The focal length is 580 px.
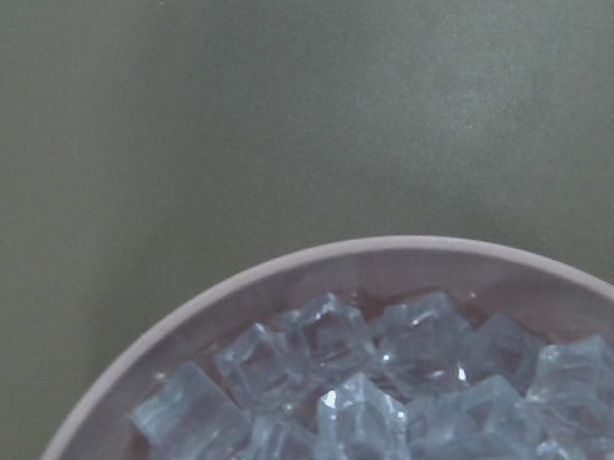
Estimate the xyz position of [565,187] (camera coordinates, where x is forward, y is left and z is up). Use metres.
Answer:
(0.250, -0.109, 0.018)

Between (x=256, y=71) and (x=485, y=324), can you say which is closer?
(x=485, y=324)

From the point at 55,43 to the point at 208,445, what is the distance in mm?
188

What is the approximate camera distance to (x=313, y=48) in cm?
25.8

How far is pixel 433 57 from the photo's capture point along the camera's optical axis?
25.9 centimetres

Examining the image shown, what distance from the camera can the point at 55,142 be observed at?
24.7 centimetres

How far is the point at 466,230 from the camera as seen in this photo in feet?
0.804

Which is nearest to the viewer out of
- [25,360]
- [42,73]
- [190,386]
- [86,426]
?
[86,426]

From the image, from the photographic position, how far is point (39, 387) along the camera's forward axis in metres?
0.228

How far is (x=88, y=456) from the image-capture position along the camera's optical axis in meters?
0.148

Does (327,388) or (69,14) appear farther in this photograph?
(69,14)

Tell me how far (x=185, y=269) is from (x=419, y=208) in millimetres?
101

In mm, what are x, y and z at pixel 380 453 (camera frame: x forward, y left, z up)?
(173, -22, -67)

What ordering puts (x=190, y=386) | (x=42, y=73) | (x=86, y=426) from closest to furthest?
(x=86, y=426) → (x=190, y=386) → (x=42, y=73)

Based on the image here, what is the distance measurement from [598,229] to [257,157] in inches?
5.76

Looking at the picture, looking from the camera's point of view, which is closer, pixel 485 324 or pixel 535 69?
pixel 485 324

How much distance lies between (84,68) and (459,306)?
187 mm

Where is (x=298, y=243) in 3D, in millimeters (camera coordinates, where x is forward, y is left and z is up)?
(242, 3, -6)

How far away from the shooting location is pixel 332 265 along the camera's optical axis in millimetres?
150

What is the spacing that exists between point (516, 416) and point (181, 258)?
140 mm

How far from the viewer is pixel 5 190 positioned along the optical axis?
24.3cm

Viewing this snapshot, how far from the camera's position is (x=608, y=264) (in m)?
0.244

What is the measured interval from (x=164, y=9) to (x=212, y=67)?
0.114 ft
